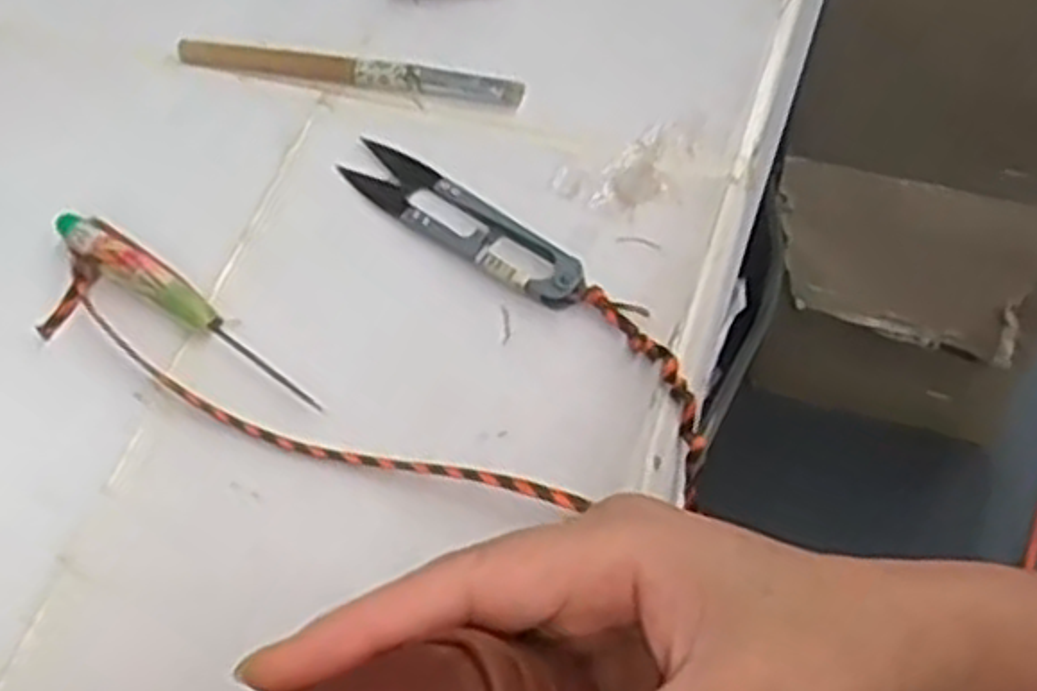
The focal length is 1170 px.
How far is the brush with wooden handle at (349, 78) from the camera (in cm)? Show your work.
Endpoints: (177, 53), (524, 95)
Physical size ~ 12.9 cm
Apparent size = sqrt((524 - 177)**2 + (95 - 53)**2) = 350 px
Distance from the camera = focal length * physical size / apparent size = 1170 * 12.9 / 350 = 43.1 cm
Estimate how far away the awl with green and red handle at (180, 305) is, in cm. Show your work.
Endpoints: (68, 252), (321, 405)
Physical size ~ 9.5 cm
Apparent size = sqrt((321 - 68)**2 + (405 - 252)**2) = 296 px
Distance from the camera = focal length * physical size / apparent size = 1170 * 9.5 / 296 = 37.6 cm
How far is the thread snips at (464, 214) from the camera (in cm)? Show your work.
Endpoints: (345, 166), (574, 306)
Physical size ~ 9.0 cm
Apparent size = sqrt((574 - 345)**2 + (306 - 166)**2) = 268 px
Distance from the camera = focal length * physical size / apparent size = 1170 * 9.0 / 268 = 39.3 cm
